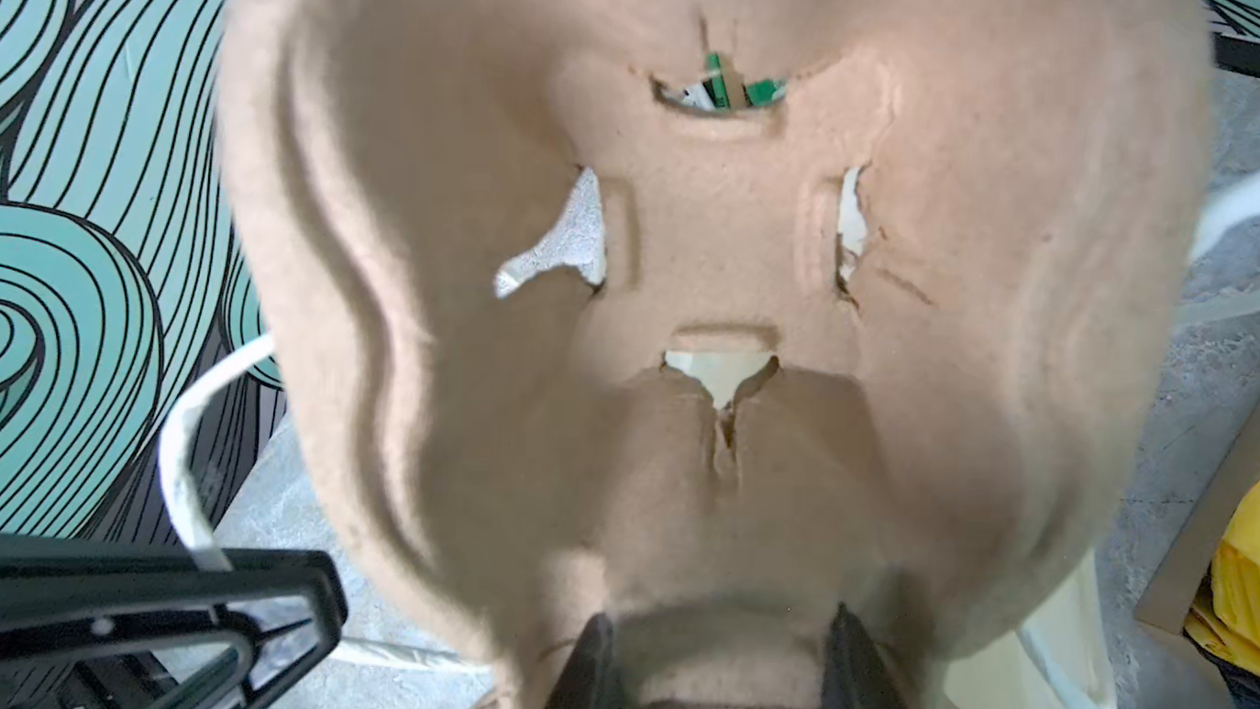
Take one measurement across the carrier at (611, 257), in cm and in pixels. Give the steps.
Actual size ≈ 10.7 cm
Edge pixels: (275, 354), (1211, 86)
Size in pixels = √((1211 − 275)² + (354 − 86)²) = 974 px
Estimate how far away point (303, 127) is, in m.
0.063
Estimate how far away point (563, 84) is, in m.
0.087
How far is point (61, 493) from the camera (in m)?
0.449
